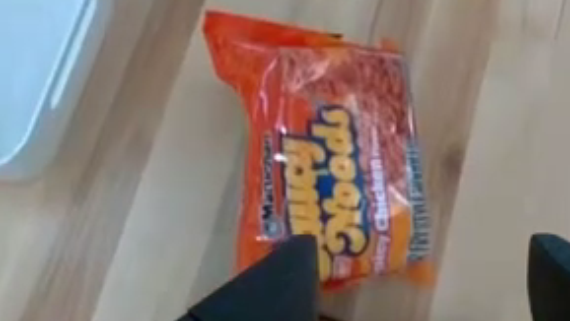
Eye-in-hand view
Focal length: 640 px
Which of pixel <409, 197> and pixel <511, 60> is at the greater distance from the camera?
pixel <511, 60>
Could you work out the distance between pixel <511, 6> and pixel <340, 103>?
0.161 m
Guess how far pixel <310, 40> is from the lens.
0.338 m
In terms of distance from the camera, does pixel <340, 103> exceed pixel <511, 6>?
no
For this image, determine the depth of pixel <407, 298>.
0.359 m
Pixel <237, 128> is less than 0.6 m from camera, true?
yes
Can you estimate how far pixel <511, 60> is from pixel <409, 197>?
0.135 m
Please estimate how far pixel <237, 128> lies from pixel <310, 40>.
0.067 m
